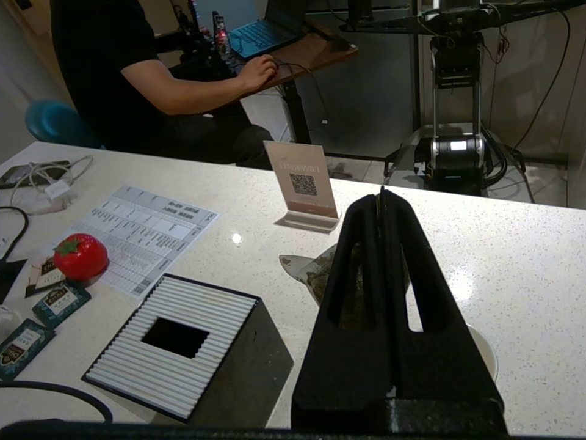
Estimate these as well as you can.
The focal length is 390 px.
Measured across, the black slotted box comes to 13.5cm.
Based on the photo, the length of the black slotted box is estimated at 19.7cm.
